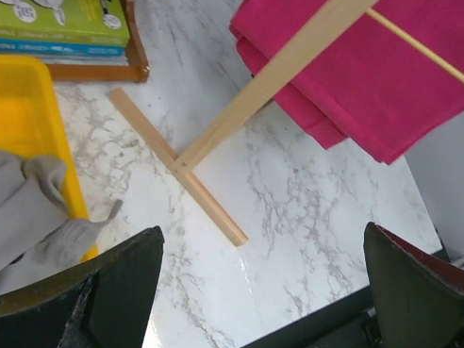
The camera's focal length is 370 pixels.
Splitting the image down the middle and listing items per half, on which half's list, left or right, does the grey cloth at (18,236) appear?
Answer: Left
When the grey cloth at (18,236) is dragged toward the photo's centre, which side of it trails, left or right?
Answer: Left
